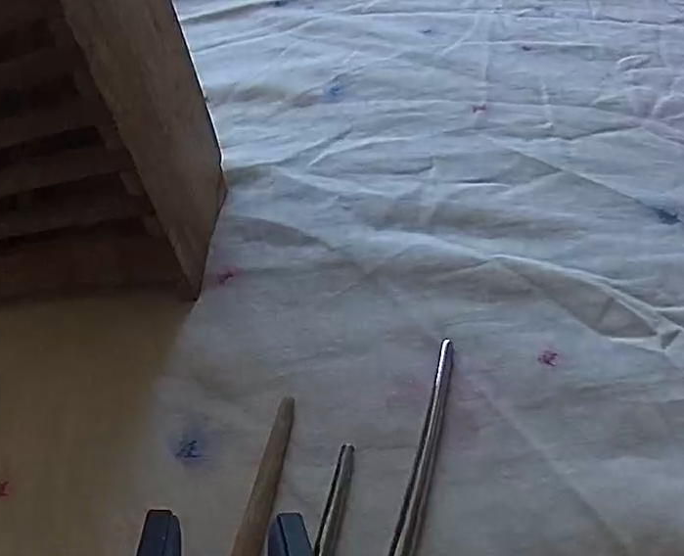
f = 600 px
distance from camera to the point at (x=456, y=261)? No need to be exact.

7 inches

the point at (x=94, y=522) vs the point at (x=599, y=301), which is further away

the point at (x=599, y=301)

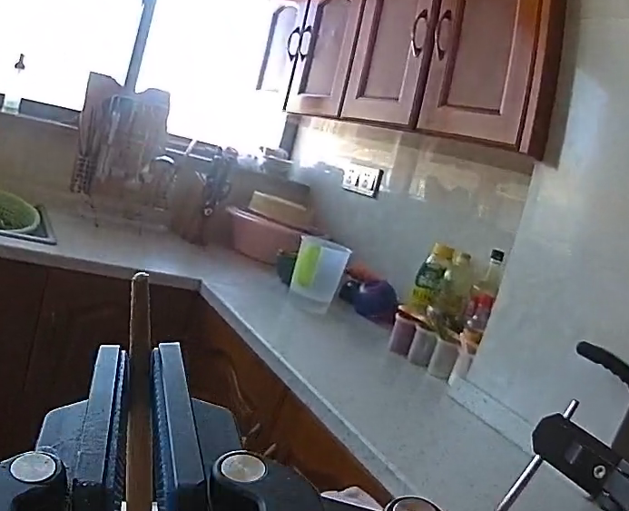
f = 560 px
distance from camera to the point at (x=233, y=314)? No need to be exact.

45 inches

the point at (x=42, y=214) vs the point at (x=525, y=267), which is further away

the point at (x=42, y=214)

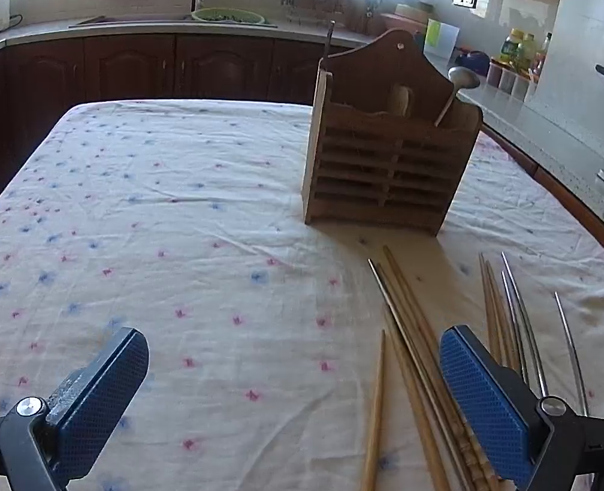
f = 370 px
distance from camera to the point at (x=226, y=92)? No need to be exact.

50 inches

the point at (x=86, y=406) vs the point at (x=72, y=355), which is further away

the point at (x=72, y=355)

